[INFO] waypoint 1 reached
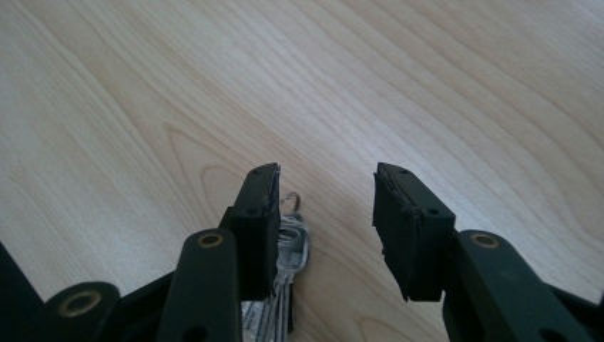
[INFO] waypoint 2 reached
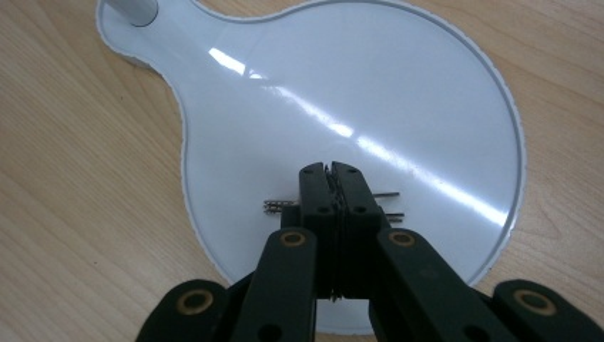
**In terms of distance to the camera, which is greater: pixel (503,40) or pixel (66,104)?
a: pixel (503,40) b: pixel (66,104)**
b

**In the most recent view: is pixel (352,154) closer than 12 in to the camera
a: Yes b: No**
a

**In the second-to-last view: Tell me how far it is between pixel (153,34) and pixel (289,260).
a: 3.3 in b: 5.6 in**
b

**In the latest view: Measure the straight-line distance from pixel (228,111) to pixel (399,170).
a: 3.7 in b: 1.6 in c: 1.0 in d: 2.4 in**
a

